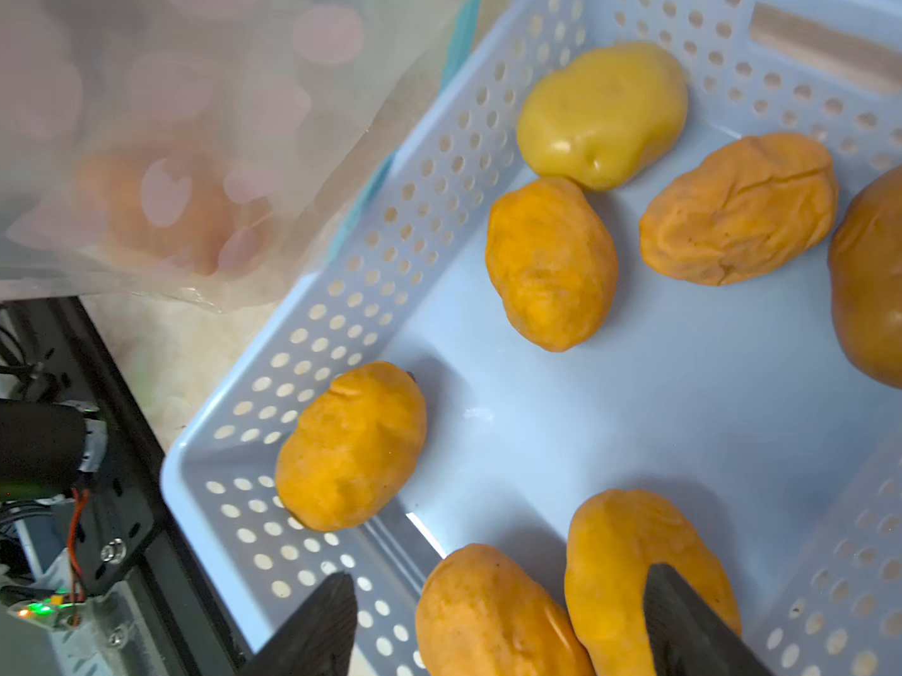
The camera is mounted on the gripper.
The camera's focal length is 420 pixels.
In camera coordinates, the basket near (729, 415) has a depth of two hundred six millimetres.
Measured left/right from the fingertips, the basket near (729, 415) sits one hundred ten millimetres right.
